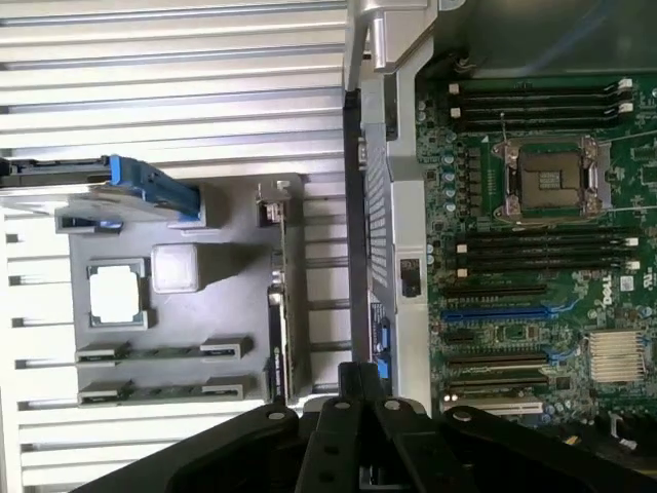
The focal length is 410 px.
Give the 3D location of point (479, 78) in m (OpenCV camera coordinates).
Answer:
(0.134, -0.152, 0.354)

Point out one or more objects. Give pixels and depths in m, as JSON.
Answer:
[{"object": "ram", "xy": [163, 349], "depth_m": 0.372}, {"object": "CPU socket", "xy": [550, 181], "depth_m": 0.355}]

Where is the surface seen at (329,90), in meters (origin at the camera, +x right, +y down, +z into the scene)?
(0.001, -0.149, 0.374)

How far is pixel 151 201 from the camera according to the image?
0.261 metres

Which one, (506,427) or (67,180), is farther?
(67,180)

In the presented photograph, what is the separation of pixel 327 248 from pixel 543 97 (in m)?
0.233

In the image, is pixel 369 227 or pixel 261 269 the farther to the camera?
pixel 261 269

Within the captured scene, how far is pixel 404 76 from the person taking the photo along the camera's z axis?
0.222 m

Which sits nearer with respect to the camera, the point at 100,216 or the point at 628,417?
the point at 100,216

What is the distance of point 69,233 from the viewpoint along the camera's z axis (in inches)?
13.33

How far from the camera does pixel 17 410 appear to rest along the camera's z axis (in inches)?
14.92

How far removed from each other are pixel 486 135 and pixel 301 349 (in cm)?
25.5

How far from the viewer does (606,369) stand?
13.94 inches

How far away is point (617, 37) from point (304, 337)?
342 mm

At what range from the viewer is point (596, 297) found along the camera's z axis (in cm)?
35.8

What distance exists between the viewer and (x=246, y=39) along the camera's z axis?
0.376 meters

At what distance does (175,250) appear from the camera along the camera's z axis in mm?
234

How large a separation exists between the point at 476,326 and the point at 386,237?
179 mm
